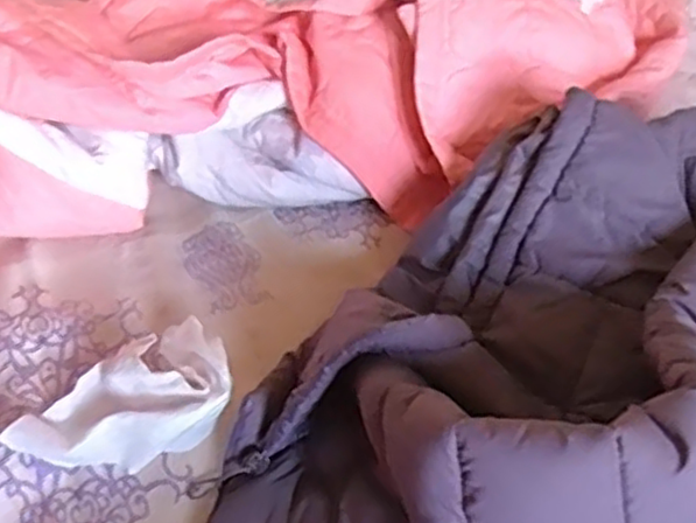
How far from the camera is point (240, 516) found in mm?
502

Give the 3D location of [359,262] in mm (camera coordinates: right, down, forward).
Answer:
(9, 1, 669)

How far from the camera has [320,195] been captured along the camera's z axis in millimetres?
700

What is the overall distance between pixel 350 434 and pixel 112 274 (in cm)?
27.6

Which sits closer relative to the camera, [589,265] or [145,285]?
[589,265]

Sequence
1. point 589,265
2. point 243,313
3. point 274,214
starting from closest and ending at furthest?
point 589,265
point 243,313
point 274,214

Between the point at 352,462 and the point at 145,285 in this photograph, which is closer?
the point at 352,462

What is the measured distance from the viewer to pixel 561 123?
595 millimetres

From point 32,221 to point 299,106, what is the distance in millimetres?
244

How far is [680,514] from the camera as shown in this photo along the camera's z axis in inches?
13.68

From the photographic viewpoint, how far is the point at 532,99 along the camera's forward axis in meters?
0.687

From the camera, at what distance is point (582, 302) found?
0.550 meters

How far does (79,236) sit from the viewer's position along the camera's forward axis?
0.673 meters

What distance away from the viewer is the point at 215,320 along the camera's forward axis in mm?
629

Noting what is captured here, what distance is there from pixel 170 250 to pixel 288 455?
22.4 centimetres

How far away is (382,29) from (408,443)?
0.410 metres

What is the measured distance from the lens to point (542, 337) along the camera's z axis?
546 millimetres

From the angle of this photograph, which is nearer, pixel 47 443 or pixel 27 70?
pixel 47 443

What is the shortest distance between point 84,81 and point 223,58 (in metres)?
0.117

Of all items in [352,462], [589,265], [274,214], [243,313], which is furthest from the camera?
[274,214]

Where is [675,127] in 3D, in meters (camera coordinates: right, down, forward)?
(0.248, -0.100, 0.616)

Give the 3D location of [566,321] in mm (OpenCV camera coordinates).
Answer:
(150, 42, 547)

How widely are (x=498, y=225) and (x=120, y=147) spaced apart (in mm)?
307
